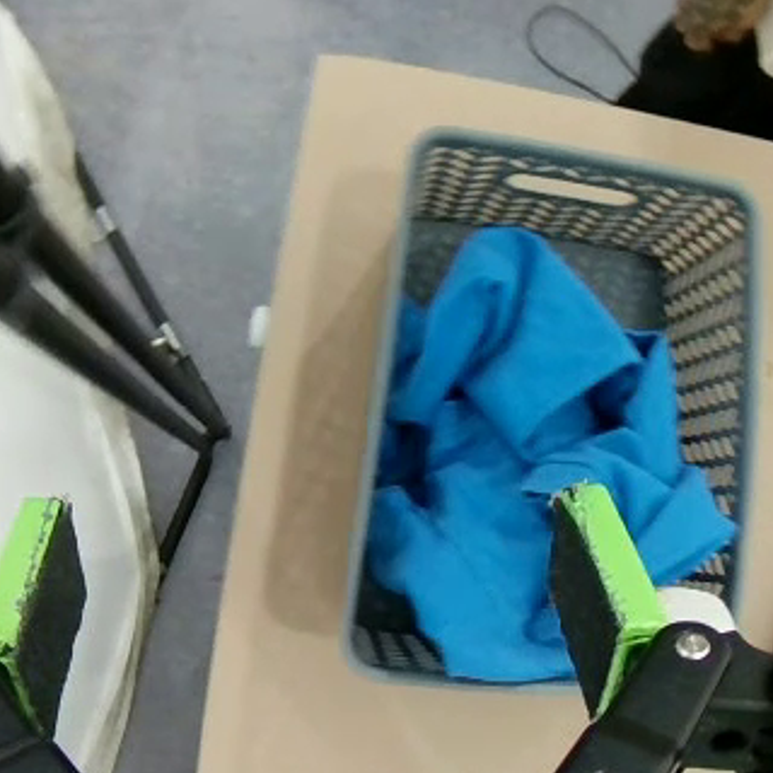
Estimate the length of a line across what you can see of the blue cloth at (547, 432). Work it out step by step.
Physical size ≈ 21.2 cm
Edge pixels: (376, 579), (661, 336)
Size in the image = √((661 - 376)² + (579 - 336)²) = 375 px
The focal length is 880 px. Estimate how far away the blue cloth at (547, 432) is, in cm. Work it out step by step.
Depth = focal length × physical size / size in the image = 880 × 21.2 / 375 = 49.7 cm
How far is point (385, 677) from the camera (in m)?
0.408
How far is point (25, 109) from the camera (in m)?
1.465
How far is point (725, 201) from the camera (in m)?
0.515
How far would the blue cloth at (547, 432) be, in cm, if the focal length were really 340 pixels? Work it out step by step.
Depth = focal length × physical size / size in the image = 340 × 21.2 / 375 = 19.2 cm
